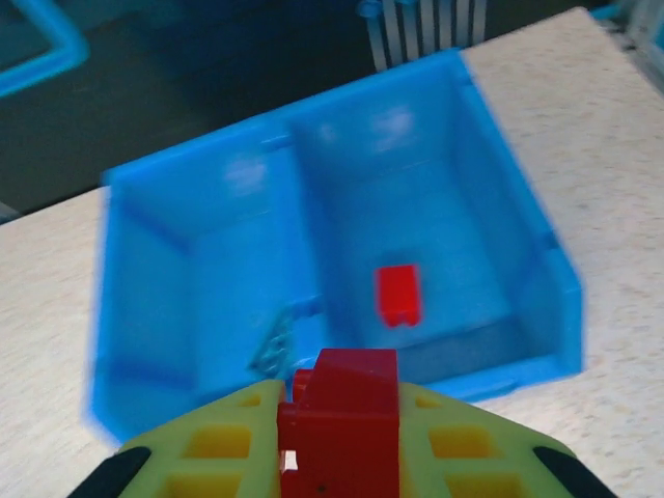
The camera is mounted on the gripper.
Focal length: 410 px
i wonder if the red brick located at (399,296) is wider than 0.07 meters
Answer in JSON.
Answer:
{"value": false}
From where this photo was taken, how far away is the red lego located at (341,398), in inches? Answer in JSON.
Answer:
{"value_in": 3.2}
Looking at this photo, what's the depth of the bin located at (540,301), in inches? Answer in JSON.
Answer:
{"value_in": 10.0}
